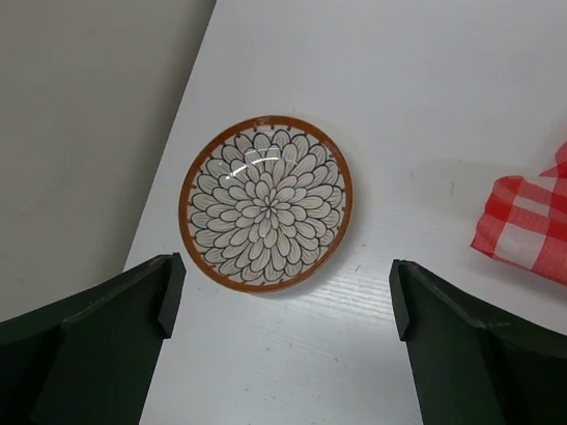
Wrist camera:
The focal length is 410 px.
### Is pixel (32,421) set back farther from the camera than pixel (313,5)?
No

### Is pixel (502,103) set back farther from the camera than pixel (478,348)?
Yes

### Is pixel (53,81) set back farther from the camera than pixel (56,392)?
Yes

